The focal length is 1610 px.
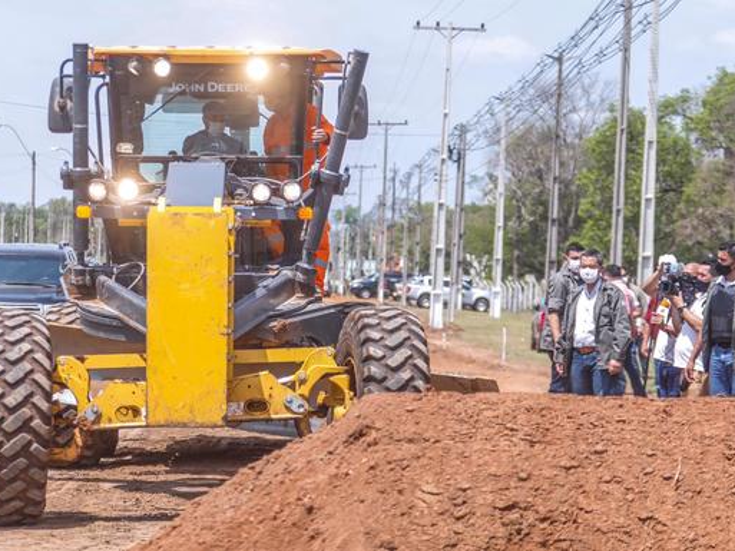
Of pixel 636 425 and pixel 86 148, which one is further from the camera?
pixel 86 148

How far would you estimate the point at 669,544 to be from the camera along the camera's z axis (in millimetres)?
7559

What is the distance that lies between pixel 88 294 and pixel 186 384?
264 cm

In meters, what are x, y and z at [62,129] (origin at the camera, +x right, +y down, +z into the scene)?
(-2.38, -1.14, 12.53)

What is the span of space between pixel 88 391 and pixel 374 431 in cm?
292

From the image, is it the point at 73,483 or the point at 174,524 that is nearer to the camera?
the point at 174,524

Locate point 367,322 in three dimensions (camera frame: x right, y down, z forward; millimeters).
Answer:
(0, 321, 10930)

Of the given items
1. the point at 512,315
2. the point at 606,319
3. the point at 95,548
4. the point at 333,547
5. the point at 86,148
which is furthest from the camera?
the point at 512,315

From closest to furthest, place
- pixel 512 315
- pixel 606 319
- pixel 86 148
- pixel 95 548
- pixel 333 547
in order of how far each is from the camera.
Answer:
pixel 333 547, pixel 95 548, pixel 86 148, pixel 606 319, pixel 512 315

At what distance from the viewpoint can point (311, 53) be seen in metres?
13.2

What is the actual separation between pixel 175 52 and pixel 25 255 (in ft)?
38.5

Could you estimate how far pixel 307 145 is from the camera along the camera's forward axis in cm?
1343

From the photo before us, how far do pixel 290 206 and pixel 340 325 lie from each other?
1062 mm

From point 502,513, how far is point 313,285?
4.86m

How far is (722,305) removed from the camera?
13.4 metres

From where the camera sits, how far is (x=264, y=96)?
13429 mm

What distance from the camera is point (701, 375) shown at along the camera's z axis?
15642 millimetres

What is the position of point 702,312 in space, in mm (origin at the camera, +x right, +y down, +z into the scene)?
(3035, 337, 14564)

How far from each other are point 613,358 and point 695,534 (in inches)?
270

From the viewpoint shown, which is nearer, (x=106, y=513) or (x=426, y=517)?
(x=426, y=517)

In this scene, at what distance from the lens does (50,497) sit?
38.9ft

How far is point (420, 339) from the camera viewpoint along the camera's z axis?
1099 centimetres

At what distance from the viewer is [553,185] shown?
49.8 m
